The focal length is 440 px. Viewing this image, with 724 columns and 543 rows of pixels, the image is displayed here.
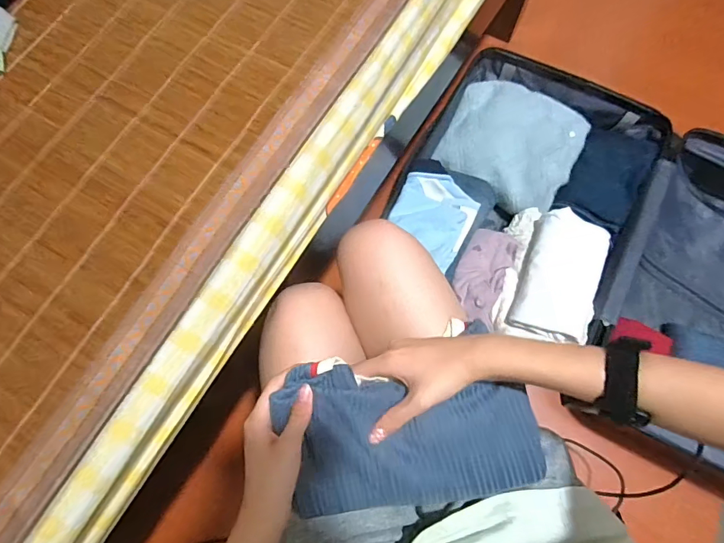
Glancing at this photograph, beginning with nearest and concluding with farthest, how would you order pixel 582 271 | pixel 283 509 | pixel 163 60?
pixel 283 509
pixel 163 60
pixel 582 271

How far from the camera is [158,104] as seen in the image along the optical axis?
1.369 ft

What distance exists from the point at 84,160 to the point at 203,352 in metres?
0.21

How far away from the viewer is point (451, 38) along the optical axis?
1.732 ft

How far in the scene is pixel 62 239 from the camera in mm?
380

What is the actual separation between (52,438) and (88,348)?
0.225ft

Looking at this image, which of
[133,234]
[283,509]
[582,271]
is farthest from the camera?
[582,271]

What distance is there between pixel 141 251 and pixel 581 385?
1.202 feet

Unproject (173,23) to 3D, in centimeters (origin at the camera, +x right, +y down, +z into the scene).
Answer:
(-19.2, -25.3, 44.5)

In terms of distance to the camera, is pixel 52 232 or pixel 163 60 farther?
pixel 163 60

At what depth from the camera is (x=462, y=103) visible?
0.89 metres

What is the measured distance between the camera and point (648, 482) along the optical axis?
701 millimetres

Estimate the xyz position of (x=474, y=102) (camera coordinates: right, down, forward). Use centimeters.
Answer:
(22.7, -34.3, 88.5)

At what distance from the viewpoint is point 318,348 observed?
468mm

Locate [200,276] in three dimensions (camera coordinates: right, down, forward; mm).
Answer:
(-134, 4, 364)

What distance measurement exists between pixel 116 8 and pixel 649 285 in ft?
3.10

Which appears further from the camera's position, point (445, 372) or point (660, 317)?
point (660, 317)

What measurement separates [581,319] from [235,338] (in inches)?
22.24

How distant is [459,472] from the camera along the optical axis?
369 mm

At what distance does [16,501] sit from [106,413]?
0.08m

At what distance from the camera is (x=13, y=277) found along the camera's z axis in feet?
1.22

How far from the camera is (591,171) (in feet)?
2.71

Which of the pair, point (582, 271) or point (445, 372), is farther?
point (582, 271)
